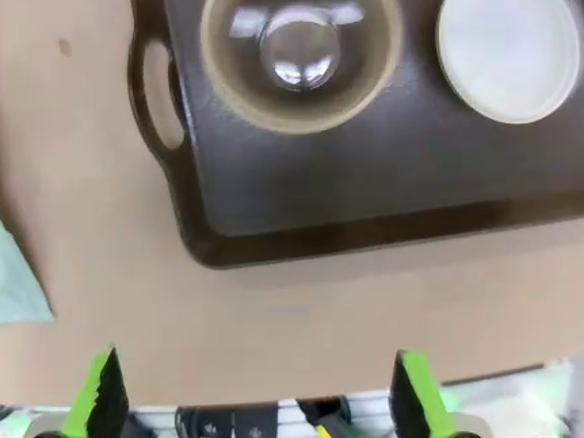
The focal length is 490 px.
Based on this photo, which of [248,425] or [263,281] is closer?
[263,281]

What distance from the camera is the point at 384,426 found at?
651 millimetres

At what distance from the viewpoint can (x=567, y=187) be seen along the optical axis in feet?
1.284

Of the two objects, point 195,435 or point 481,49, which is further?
point 195,435

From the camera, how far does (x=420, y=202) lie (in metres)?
0.397

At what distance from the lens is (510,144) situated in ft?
1.253

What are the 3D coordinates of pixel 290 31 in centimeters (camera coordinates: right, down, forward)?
(0.1, -14.2, 35.6)

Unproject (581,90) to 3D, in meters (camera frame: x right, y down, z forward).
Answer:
(0.253, -0.111, 0.367)

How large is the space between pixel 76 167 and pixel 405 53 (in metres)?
0.288

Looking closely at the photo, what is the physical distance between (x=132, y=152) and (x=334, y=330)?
0.773ft

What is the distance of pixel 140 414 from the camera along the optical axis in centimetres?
65.5

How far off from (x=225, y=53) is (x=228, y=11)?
0.83 inches

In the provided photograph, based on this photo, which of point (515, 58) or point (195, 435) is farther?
point (195, 435)

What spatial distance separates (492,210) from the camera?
15.32 inches

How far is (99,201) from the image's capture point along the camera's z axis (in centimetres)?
40.4

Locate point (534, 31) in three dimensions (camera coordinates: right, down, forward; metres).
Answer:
(0.196, -0.148, 0.342)

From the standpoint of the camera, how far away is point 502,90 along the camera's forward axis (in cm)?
34.8

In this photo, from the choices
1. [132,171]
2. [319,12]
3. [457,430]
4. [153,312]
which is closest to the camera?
[457,430]

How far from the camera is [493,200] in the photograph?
396 millimetres

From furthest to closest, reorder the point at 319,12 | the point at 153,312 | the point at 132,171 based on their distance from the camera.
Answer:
1. the point at 153,312
2. the point at 132,171
3. the point at 319,12

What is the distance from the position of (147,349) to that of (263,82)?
271mm

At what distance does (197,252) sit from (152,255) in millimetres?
54

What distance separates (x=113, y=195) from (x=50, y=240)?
8.1 centimetres
